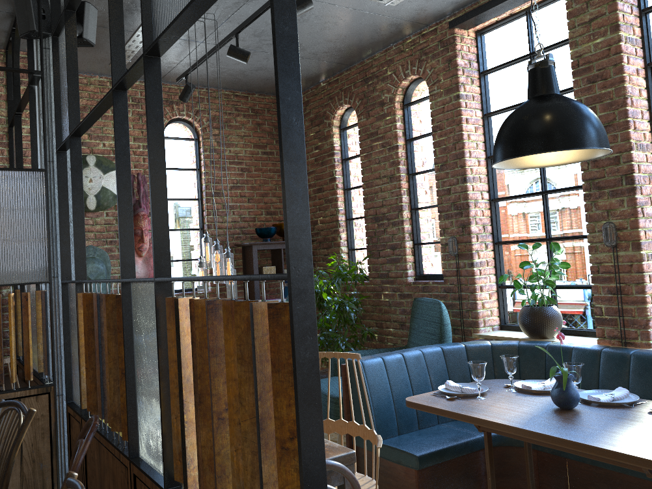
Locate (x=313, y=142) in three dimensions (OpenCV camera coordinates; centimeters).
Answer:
(-14, -109, 617)

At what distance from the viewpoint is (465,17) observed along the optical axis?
4477mm

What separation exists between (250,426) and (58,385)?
2.76 metres

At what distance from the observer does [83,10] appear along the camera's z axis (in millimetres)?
3503

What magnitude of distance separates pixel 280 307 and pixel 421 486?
2.52 m

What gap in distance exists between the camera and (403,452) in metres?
3.28

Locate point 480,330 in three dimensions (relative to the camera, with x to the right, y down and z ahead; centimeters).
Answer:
(117, 65, 452)

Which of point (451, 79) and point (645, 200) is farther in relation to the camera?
point (451, 79)

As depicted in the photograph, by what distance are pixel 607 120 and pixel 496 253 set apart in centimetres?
135

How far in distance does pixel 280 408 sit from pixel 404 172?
14.0 ft

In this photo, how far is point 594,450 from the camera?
93.1 inches

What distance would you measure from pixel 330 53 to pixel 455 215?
1891 millimetres

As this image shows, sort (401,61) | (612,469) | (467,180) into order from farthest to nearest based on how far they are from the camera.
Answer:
(401,61), (467,180), (612,469)

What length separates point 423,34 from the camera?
4.83 metres

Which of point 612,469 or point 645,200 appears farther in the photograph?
point 645,200

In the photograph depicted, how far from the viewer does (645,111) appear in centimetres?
369

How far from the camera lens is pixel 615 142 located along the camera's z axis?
3.63m

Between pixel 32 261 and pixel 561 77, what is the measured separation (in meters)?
3.72

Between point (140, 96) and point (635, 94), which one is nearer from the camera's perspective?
point (635, 94)

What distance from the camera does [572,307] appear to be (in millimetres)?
4217

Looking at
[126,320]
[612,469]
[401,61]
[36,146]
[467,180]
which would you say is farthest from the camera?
[401,61]

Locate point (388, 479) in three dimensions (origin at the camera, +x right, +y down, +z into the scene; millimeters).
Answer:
(361, 1358, 3403)

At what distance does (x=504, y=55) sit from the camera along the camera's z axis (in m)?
4.56
